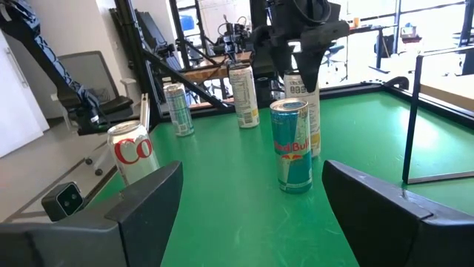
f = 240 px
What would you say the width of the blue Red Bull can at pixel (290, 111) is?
1.9 inches
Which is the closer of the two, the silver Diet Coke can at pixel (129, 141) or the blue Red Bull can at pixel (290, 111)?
the blue Red Bull can
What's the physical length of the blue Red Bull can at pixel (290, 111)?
5.5 inches
